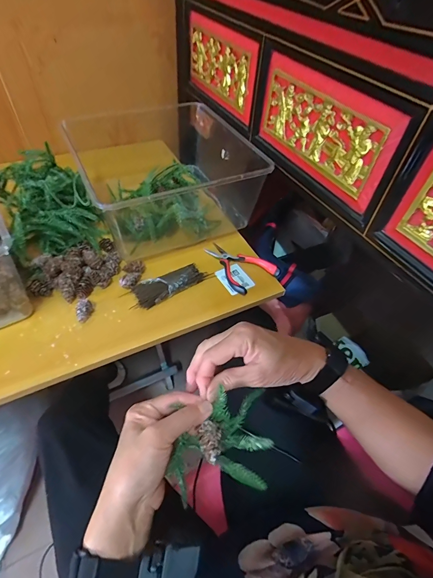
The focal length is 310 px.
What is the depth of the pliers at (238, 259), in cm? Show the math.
Opposite edges: (203, 249), (279, 274)
Physical span across the view ≈ 14.2 cm
Apparent span = √((279 − 203)² + (274 − 249)²) = 80 px
Depth = focal length × physical span / apparent span = 310 × 14.2 / 80 = 55.0 cm
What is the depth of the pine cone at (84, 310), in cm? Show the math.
Opposite edges: (84, 298), (84, 322)
Physical span across the view ≈ 3.6 cm
Apparent span = 322 − 298 = 24 px
Depth = focal length × physical span / apparent span = 310 × 3.6 / 24 = 46.5 cm
